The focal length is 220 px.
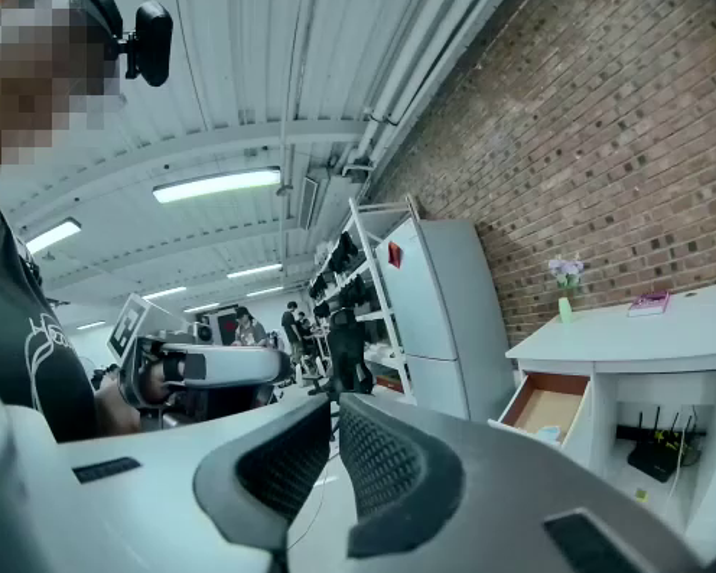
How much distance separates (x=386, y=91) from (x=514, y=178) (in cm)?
114.3

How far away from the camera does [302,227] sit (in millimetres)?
3474

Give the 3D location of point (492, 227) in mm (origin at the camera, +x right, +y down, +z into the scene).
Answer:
(997, -426, 1465)

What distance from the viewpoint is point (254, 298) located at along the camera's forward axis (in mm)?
4815

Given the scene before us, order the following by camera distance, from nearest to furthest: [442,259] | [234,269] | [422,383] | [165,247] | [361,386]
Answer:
[442,259] → [422,383] → [361,386] → [165,247] → [234,269]

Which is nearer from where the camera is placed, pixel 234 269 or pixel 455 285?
pixel 455 285

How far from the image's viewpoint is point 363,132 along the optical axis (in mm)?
2036

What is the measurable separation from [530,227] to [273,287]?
15.657 ft

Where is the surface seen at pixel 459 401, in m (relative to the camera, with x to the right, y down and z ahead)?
(0.643, 0.712, 1.225)

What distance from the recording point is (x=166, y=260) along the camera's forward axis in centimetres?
317.7

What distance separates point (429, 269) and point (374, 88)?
189.0 cm

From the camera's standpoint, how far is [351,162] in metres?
2.254

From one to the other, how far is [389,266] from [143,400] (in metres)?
1.601

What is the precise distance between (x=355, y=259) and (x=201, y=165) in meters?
1.998

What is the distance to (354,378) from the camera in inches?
76.01

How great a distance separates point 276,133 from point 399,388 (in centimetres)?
284.1

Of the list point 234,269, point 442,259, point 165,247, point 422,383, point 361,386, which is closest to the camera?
point 442,259

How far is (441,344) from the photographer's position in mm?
1309

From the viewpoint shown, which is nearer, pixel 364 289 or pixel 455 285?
pixel 455 285

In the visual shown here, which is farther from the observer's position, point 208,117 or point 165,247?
point 165,247

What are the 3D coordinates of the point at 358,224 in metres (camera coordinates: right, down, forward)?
(0.011, -0.533, 1.834)

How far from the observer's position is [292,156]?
2286 millimetres

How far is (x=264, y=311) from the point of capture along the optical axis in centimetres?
485.6
